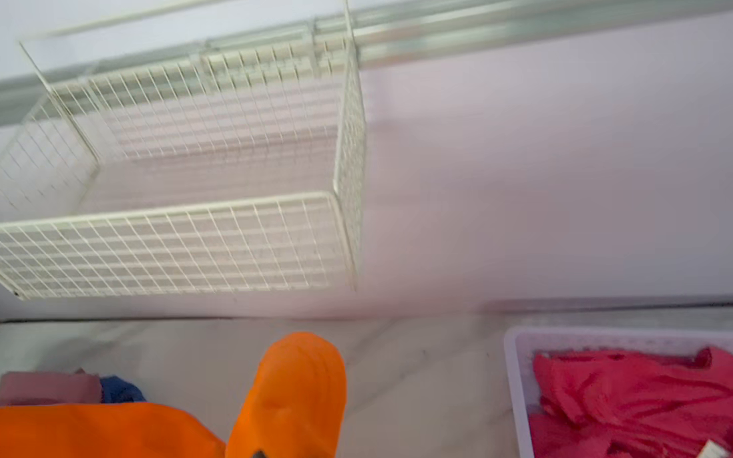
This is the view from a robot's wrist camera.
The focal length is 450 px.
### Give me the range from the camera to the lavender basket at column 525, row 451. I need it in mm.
It's roughly 434 millimeters from the lens.

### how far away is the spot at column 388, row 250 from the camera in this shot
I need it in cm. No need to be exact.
The camera is 52 centimeters from the spot at column 388, row 250.

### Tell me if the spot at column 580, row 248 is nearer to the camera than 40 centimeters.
No.

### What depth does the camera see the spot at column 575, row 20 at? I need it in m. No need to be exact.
Roughly 0.33 meters.

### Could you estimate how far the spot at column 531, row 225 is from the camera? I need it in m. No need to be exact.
Somewhere near 0.49 meters.

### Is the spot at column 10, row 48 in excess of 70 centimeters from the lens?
No.

